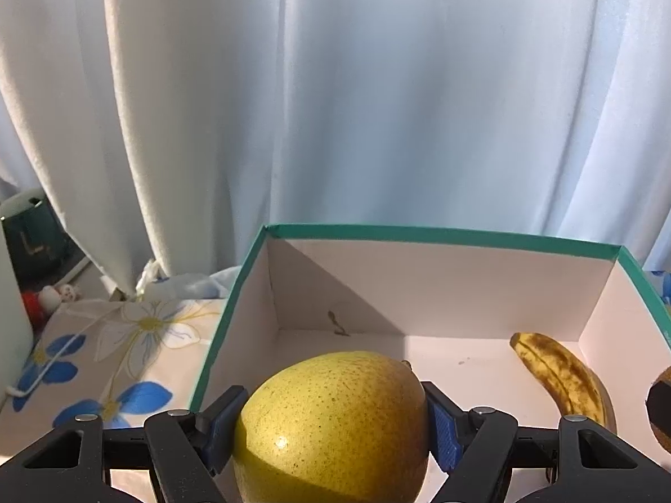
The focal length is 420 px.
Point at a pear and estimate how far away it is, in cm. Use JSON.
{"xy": [331, 427], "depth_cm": 10.0}
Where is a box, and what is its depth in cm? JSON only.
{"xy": [441, 236], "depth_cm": 29.3}
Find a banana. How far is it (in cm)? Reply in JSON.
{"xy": [562, 377], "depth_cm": 27.7}
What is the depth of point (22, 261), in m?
0.41
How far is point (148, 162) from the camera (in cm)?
35.2
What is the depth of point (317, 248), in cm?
31.0
